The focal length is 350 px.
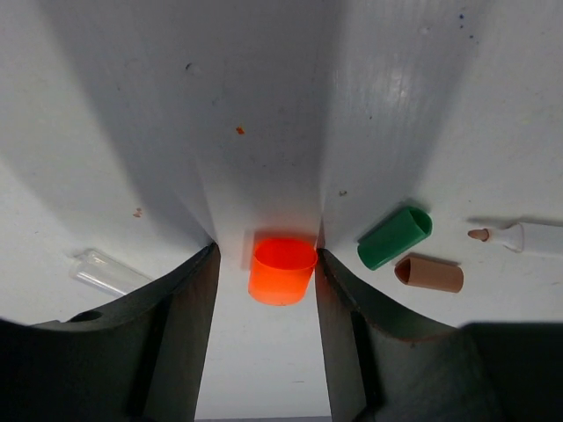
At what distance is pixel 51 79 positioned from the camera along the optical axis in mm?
85

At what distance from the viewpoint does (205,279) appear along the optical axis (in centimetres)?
12.2

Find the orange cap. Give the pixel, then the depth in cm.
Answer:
[281, 269], 13.2 cm

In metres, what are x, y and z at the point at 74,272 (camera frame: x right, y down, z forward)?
(-0.096, 0.028, 0.159)

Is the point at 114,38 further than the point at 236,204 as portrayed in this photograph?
No

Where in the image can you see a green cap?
(395, 237)

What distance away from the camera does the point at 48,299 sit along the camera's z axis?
0.607 feet

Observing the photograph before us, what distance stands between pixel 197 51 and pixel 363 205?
0.250 feet

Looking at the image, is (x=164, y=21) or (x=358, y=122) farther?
(x=358, y=122)

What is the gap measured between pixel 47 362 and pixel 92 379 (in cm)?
1.2

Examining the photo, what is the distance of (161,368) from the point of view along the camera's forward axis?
80 millimetres

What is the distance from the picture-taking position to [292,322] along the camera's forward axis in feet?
0.70

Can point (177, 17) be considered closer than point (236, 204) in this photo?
Yes

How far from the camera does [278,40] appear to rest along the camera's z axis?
0.258 feet

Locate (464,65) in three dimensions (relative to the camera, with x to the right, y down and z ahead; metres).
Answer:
(0.046, -0.036, 0.084)

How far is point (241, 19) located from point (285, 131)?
32 millimetres

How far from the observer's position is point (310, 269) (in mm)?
137

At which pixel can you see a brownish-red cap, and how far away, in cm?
(430, 273), 15.5 cm

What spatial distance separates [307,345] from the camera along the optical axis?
0.25m

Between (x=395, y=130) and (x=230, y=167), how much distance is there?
0.169 feet
